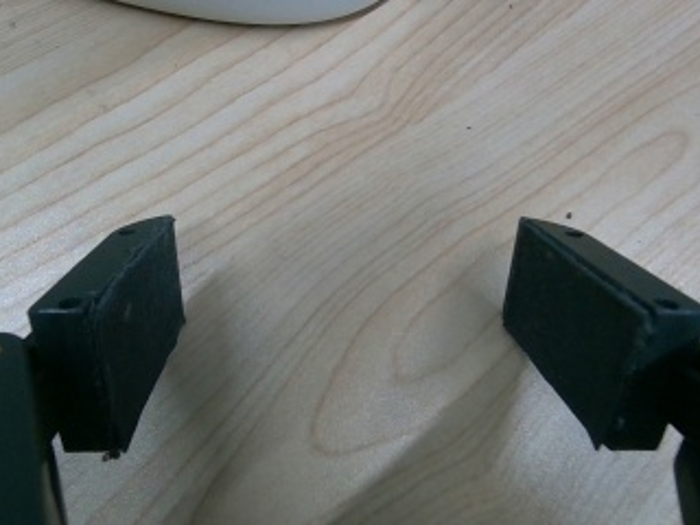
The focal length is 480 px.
1. From this vantage point, how far off is the spot at [644, 239]?
Roughly 0.120 m from the viewpoint.
2. distance from camera to the spot at [469, 165]?
Somewhere near 0.125 m.
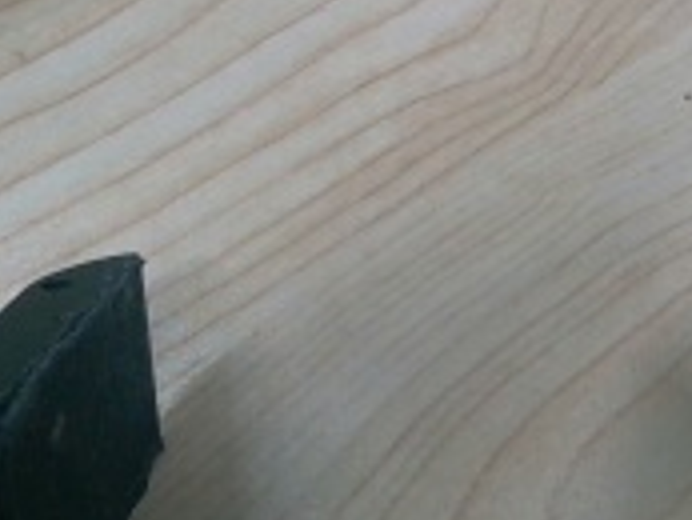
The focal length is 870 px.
3. From this vantage point, how far off is the spot at [186, 254]?
Roughly 0.116 m from the viewpoint.
4. distance from camera to the spot at [218, 34]?
Somewhere near 0.135 m.
